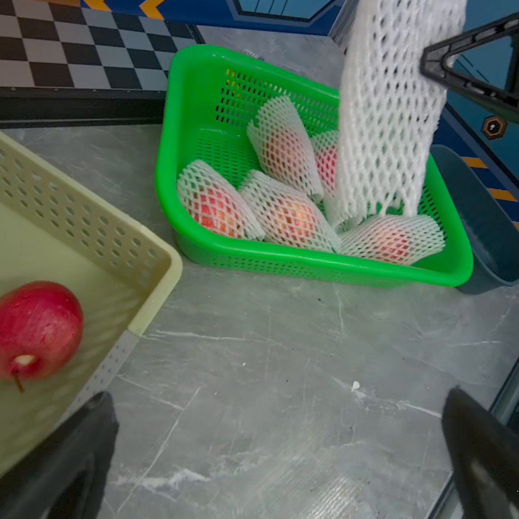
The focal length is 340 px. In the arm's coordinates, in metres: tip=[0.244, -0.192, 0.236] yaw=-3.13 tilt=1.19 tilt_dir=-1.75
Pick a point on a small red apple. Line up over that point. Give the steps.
Small red apple: at (29, 329)
Going straight down, the gripper lands at: (154, 469)
Error right in the picture ≈ -0.101 m
Error up in the picture ≈ 0.063 m
Picture right, in the arm's axes = (cos(yaw), sin(yaw)) = (cos(-3.13), sin(-3.13)) = (-1.000, -0.012)
Picture up, in the arm's axes = (-sin(yaw), cos(yaw)) = (0.012, -1.000)
Move = error right * picture right + error up * picture up = -0.101 * (-1.000, -0.012) + 0.063 * (0.012, -1.000) = (0.102, -0.062) m
Goal = tip + move = (0.244, -0.192) + (0.102, -0.062) = (0.346, -0.254) m
Length of the move = sqrt(0.102^2 + (-0.062)^2) = 0.119 m
Lined up before moving (within 0.02 m)? 0.119 >= 0.02, so no
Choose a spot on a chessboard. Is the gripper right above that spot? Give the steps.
Chessboard: at (36, 63)
Going straight down, the gripper lands at: (154, 469)
Error right in the picture ≈ -0.199 m
Error up in the picture ≈ 0.320 m
Picture right, in the arm's axes = (cos(yaw), sin(yaw)) = (cos(-3.13), sin(-3.13)) = (-1.000, -0.012)
Picture up, in the arm's axes = (-sin(yaw), cos(yaw)) = (0.012, -1.000)
Move = error right * picture right + error up * picture up = -0.199 * (-1.000, -0.012) + 0.320 * (0.012, -1.000) = (0.203, -0.318) m
Goal = tip + move = (0.244, -0.192) + (0.203, -0.318) = (0.447, -0.510) m
Length of the move = sqrt(0.203^2 + (-0.318)^2) = 0.377 m
Lined up (within 0.02 m)? 0.377 >= 0.02, so no
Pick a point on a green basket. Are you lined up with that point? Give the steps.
Green basket: at (220, 84)
Going straight down, the gripper lands at: (154, 469)
Error right in the picture ≈ -0.015 m, after correcting for the viewing angle (in raw pixels, the point is right of the landing spot)
Error up in the picture ≈ 0.369 m
Picture right, in the arm's axes = (cos(yaw), sin(yaw)) = (cos(-3.13), sin(-3.13)) = (-1.000, -0.012)
Picture up, in the arm's axes = (-sin(yaw), cos(yaw)) = (0.012, -1.000)
Move = error right * picture right + error up * picture up = -0.015 * (-1.000, -0.012) + 0.369 * (0.012, -1.000) = (0.019, -0.369) m
Goal = tip + move = (0.244, -0.192) + (0.019, -0.369) = (0.263, -0.561) m
Length of the move = sqrt(0.019^2 + (-0.369)^2) = 0.369 m
Lined up (within 0.02 m)? 0.369 >= 0.02, so no
